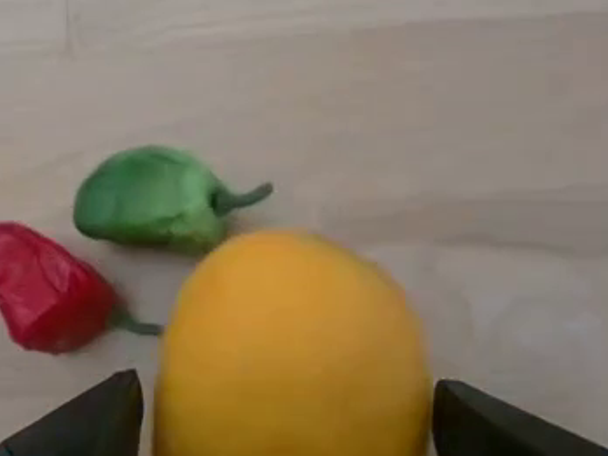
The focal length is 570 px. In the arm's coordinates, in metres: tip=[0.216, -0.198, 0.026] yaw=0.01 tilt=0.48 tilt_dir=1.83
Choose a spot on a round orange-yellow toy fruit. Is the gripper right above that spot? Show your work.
Round orange-yellow toy fruit: at (290, 411)
Where the gripper would land: (294, 397)
Gap right in the image ≈ 0.000 m
Gap up in the image ≈ -0.001 m
Image right, in the arm's axes = (cos(yaw), sin(yaw)) = (cos(0.01), sin(0.01)) = (1.000, 0.010)
Image up, in the arm's axes = (-sin(yaw), cos(yaw)) = (-0.010, 1.000)
Move = gap right × image right + gap up × image up = 0.000 × (1.000, 0.010) + (-0.001) × (-0.010, 1.000) = (0.000, -0.001) m
Target = tip + move = (0.216, -0.198) + (0.000, -0.001) = (0.216, -0.199) m
Length of the move = √(0.000² + (-0.001)²) = 0.001 m
Lined up (within 0.02 m)? 0.001 < 0.02, so yes
